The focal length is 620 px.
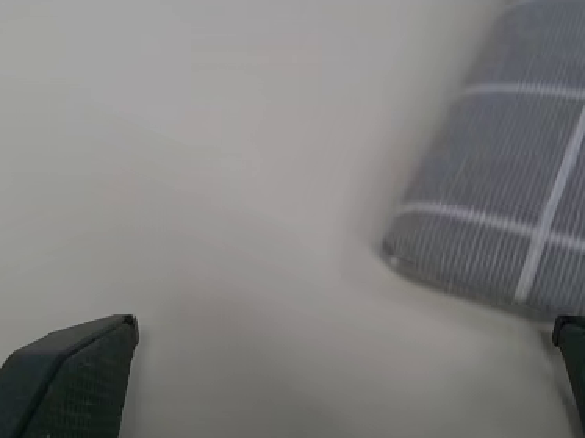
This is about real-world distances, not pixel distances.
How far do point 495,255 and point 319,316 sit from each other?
31mm

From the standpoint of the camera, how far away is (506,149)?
11.2cm

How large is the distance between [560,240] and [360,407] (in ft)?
0.137

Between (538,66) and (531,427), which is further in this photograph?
(538,66)

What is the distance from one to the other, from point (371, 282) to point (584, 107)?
5.0 cm

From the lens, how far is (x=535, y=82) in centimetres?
12.2

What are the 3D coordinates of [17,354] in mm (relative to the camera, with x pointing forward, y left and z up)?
(76, 34, -17)

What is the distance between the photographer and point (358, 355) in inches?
4.10

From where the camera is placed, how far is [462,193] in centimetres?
10.8

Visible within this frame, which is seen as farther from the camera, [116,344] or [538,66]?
[538,66]

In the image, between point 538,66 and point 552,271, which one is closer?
point 552,271

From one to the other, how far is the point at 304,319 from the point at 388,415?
0.073ft

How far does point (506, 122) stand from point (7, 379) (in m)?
0.094

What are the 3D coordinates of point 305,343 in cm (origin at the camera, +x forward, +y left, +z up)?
(10.6, -0.2, -2.2)

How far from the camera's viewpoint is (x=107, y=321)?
0.301ft

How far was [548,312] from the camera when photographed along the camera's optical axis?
9.9cm

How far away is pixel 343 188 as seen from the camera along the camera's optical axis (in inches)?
5.05

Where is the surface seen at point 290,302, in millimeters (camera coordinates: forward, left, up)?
(111, 0, -15)

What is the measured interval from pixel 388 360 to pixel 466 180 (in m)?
0.034

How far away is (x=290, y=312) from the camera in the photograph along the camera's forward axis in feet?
0.361

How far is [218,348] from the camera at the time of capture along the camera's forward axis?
10.5 cm
